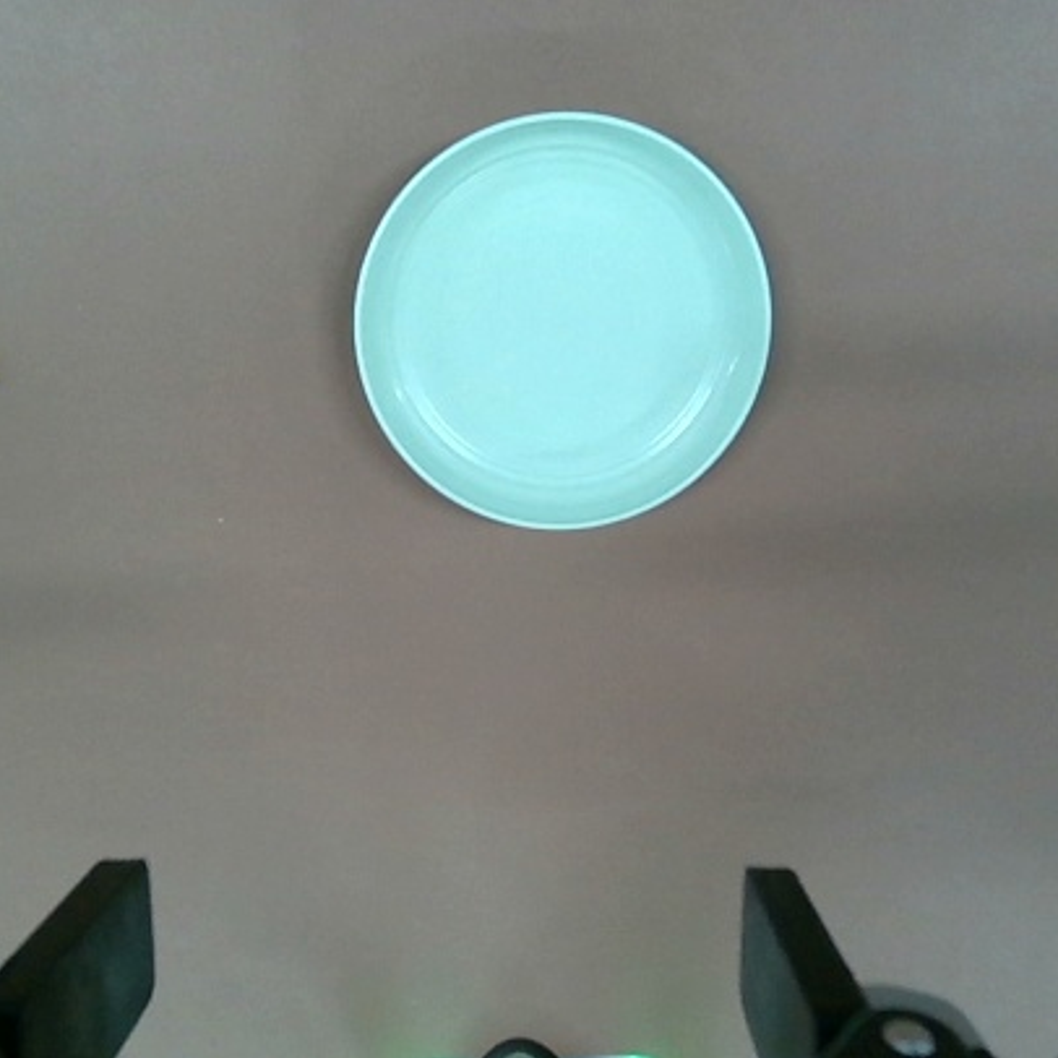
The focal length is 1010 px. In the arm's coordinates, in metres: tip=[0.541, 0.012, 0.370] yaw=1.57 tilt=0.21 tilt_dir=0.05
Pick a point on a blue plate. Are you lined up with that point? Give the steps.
Blue plate: pixel (564, 298)
Going straight down, the gripper lands at: (484, 408)
Gap right in the picture ≈ 0.041 m
Gap up in the picture ≈ 0.055 m
Picture right, in the arm's axes = (cos(yaw), sin(yaw)) = (cos(1.57), sin(1.57)) = (0.001, 1.000)
Picture up, in the arm's axes = (-sin(yaw), cos(yaw)) = (-1.000, 0.001)
Move = gap right * picture right + gap up * picture up = 0.041 * (0.001, 1.000) + 0.055 * (-1.000, 0.001) = (-0.055, 0.041) m
New position = tip + move = (0.541, 0.012) + (-0.055, 0.041) = (0.486, 0.053) m
Length of the move = sqrt((-0.055)^2 + 0.041^2) = 0.069 m
Lined up (within 0.02 m)? 0.069 >= 0.02, so no
